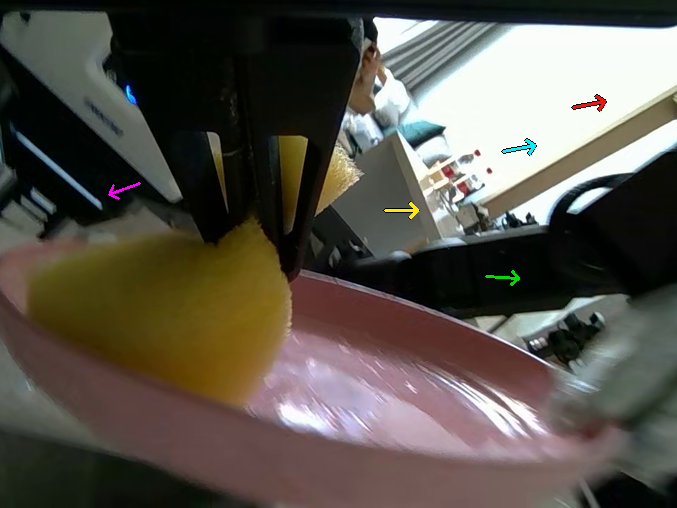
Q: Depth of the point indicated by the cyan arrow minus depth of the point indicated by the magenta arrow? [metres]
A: roughly 3.14 m
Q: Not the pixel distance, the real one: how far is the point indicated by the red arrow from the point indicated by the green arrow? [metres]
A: roughly 3.66 m
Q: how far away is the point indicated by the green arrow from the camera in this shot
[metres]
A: roughly 0.41 m
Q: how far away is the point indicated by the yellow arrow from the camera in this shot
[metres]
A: roughly 1.53 m
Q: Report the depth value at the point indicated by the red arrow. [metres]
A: roughly 3.41 m
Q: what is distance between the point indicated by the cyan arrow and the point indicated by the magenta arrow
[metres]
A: roughly 3.67 m
